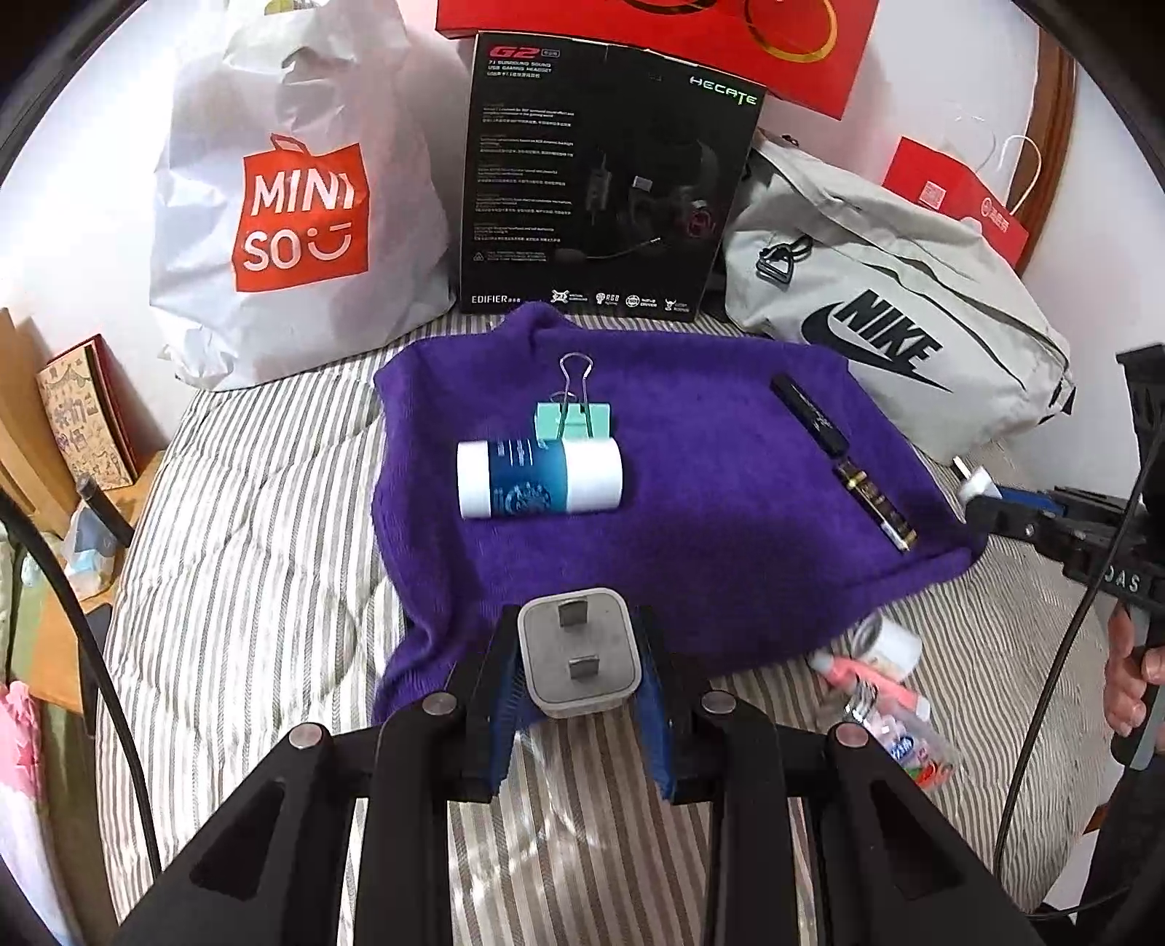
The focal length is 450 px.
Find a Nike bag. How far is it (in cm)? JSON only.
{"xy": [835, 260], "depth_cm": 29.8}
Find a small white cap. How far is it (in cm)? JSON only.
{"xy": [471, 455], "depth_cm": 19.7}
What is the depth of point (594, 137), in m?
0.234
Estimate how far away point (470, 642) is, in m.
0.154
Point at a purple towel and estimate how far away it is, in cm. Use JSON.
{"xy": [737, 533], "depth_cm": 23.4}
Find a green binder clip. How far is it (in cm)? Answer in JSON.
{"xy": [564, 418], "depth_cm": 24.5}
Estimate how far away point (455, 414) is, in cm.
25.2
